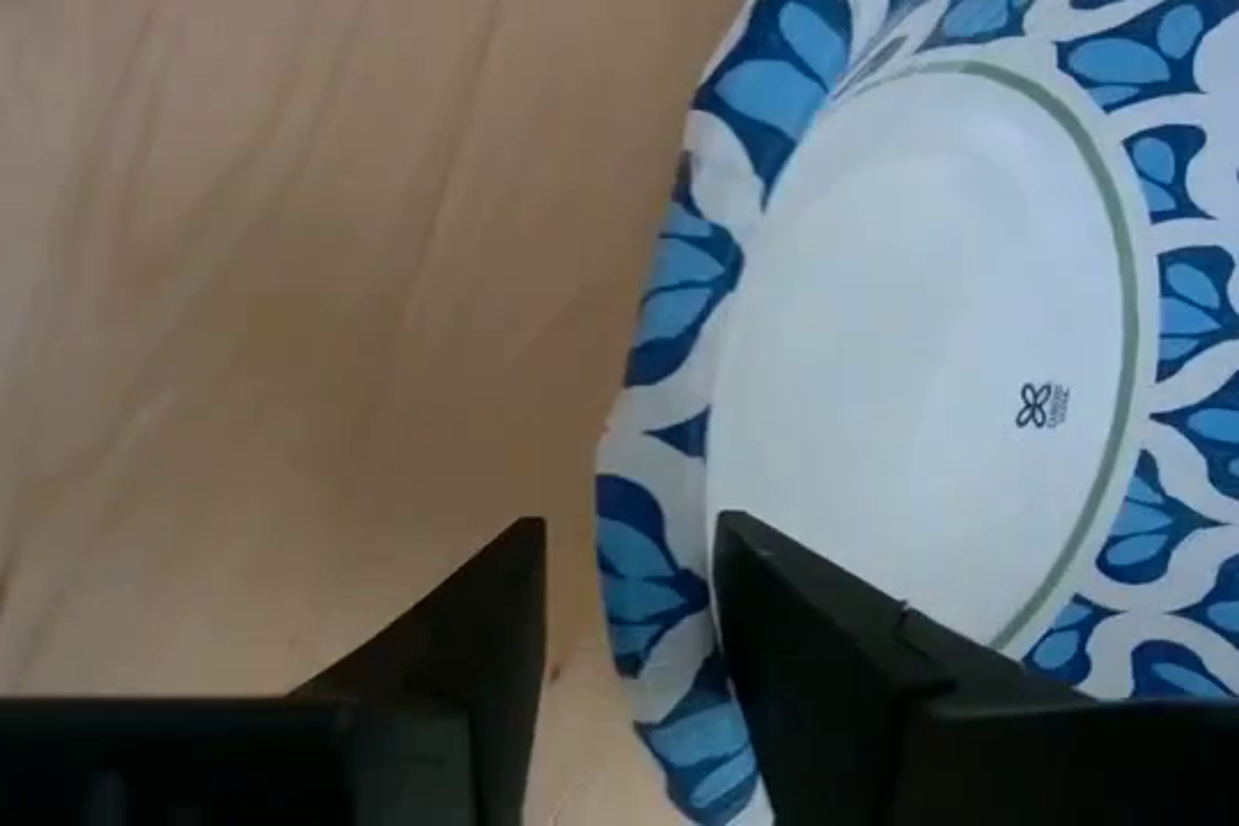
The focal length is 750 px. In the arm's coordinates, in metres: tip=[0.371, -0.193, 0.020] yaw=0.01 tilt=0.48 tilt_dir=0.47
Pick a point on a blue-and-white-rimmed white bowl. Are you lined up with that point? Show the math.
Blue-and-white-rimmed white bowl: pixel (1130, 404)
Going straight down, the gripper lands at: (555, 516)
Offset right in the image ≈ 0.141 m
Offset up in the image ≈ 0.014 m
Image right, in the arm's axes = (cos(yaw), sin(yaw)) = (cos(0.01), sin(0.01)) = (1.000, 0.010)
Image up, in the arm's axes = (-sin(yaw), cos(yaw)) = (-0.010, 1.000)
Move = offset right · image right + offset up · image up = 0.141 · (1.000, 0.010) + 0.014 · (-0.010, 1.000) = (0.141, 0.015) m
Goal = tip + move = (0.371, -0.193) + (0.141, 0.015) = (0.512, -0.178) m
Distance to move = √(0.141² + 0.015²) = 0.142 m
Lined up (within 0.02 m)? 0.142 ≥ 0.02, so no
